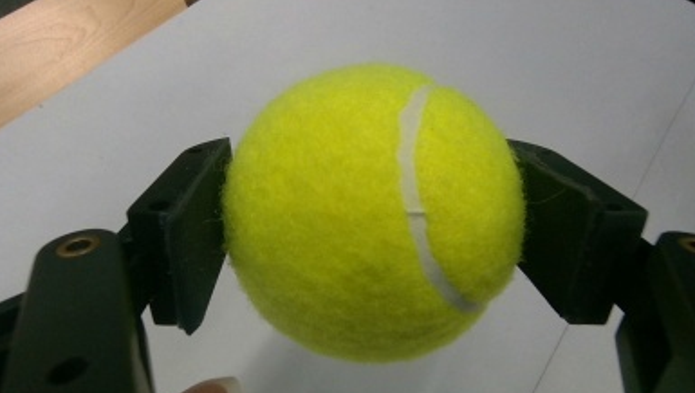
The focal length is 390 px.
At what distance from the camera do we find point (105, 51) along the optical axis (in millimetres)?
270

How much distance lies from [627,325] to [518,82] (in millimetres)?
228

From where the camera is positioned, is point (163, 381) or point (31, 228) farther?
point (31, 228)

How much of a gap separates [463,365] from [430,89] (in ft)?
0.489

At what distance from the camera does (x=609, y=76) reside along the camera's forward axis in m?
0.283

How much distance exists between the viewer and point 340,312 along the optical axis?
0.259 ft

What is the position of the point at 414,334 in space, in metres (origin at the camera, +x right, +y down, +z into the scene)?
(0.014, 0.029, 0.082)

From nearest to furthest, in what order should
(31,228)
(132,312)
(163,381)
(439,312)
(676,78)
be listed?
1. (132,312)
2. (439,312)
3. (163,381)
4. (31,228)
5. (676,78)

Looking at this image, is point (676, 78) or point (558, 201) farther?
point (676, 78)

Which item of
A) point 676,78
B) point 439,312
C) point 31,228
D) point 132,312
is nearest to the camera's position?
point 132,312

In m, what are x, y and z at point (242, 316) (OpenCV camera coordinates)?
(-0.049, 0.057, 0.183)

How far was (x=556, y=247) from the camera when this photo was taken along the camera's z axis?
8.8 centimetres

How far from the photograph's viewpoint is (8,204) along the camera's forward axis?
19.2 cm

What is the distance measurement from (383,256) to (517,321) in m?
0.156

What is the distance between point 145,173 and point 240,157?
0.143 meters

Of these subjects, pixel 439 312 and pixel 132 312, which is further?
pixel 439 312

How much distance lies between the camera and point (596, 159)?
25.0 centimetres

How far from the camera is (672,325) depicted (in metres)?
0.062

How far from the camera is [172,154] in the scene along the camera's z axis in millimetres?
213

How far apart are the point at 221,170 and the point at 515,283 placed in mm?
170

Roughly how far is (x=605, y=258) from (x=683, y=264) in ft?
0.042

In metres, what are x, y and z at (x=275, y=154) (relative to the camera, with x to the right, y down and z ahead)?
(-0.015, -0.009, 0.082)

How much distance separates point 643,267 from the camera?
0.077 metres
